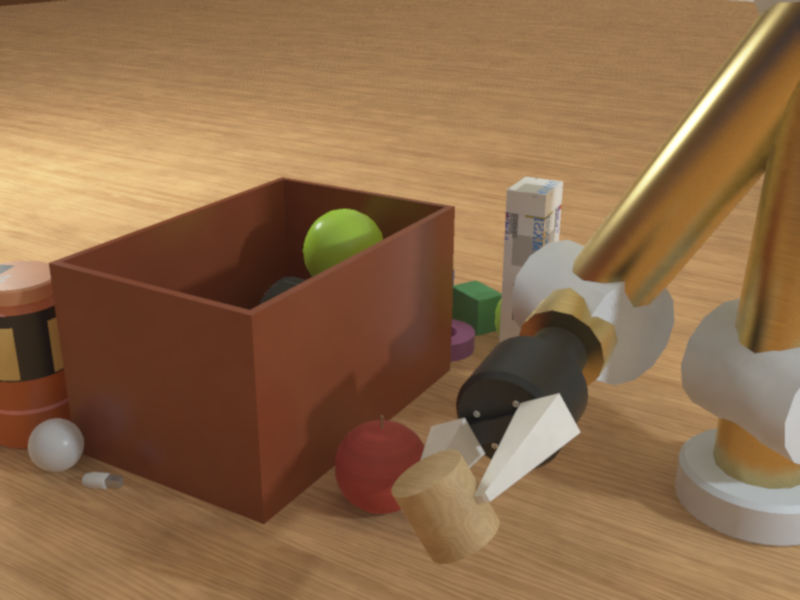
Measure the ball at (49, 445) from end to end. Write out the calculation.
Real size ~ 4.2 cm
Edge pixels: (28, 445), (83, 445)
Apparent size = 83 - 28 = 55 px
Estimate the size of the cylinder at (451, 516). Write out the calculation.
Real size ~ 6.6 cm
Edge pixels: (419, 461), (473, 552)
Apparent size = sqrt((473 - 419)**2 + (552 - 461)**2) = 106 px
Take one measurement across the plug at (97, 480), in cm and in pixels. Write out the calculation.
Real size ~ 3.3 cm
Edge pixels: (82, 480), (123, 480)
Apparent size = 123 - 82 = 41 px
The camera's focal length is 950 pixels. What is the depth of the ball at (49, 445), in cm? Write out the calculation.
Distance = focal length * real size / apparent size = 950 * 4.2 / 55 = 72.5 cm
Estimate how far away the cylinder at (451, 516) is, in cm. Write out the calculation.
Distance = focal length * real size / apparent size = 950 * 6.6 / 106 = 59.2 cm
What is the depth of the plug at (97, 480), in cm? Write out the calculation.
Distance = focal length * real size / apparent size = 950 * 3.3 / 41 = 76.5 cm
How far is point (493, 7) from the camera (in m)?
4.428
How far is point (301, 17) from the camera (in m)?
3.986
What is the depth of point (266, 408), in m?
0.684
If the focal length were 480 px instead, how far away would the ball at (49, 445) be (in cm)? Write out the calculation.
Distance = focal length * real size / apparent size = 480 * 4.2 / 55 = 36.7 cm
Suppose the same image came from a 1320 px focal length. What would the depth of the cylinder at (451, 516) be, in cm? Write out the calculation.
Distance = focal length * real size / apparent size = 1320 * 6.6 / 106 = 82.2 cm
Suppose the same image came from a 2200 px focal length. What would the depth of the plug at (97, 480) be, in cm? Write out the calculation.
Distance = focal length * real size / apparent size = 2200 * 3.3 / 41 = 177.1 cm
